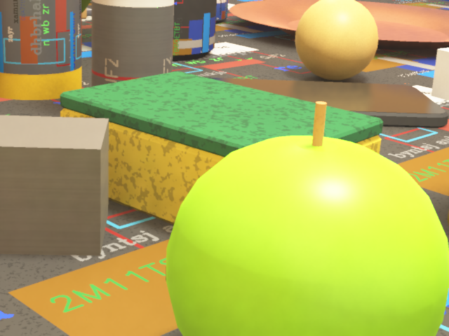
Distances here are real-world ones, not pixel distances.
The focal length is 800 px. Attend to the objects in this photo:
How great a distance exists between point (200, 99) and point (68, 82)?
170mm

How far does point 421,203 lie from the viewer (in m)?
0.180

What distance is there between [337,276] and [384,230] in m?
0.015

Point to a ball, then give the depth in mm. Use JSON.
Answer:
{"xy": [336, 38], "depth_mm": 524}

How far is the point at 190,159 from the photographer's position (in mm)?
282

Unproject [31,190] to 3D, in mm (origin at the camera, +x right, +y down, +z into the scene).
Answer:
(-63, 7, 261)

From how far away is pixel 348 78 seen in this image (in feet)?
1.856

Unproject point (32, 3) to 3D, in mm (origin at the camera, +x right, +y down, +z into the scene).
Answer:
(-107, -91, 445)

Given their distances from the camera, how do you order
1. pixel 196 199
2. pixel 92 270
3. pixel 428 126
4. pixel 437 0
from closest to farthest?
1. pixel 196 199
2. pixel 92 270
3. pixel 428 126
4. pixel 437 0

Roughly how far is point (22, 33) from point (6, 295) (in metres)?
0.243

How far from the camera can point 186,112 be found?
0.997ft

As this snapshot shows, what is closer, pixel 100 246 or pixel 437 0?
pixel 100 246

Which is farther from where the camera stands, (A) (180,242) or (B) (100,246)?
(B) (100,246)

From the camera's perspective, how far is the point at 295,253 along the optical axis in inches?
6.44

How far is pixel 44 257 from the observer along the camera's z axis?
266mm

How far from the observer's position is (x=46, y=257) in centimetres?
26.7

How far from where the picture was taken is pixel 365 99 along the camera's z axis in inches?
18.56

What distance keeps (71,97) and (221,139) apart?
0.254ft
